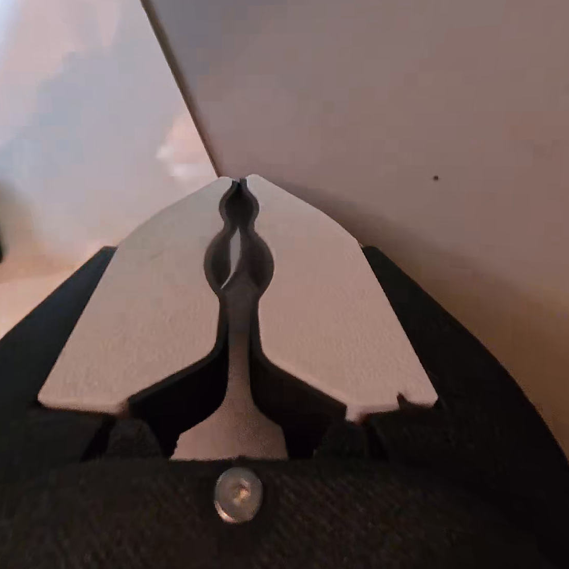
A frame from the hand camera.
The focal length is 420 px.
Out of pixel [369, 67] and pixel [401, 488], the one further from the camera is pixel [369, 67].
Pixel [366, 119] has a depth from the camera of 5.2 inches.
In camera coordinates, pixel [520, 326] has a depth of 5.5 inches.
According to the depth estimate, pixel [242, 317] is 5.9 inches from the camera.
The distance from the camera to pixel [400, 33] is 5.0 inches.
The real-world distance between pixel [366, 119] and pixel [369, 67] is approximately 0.7 inches.
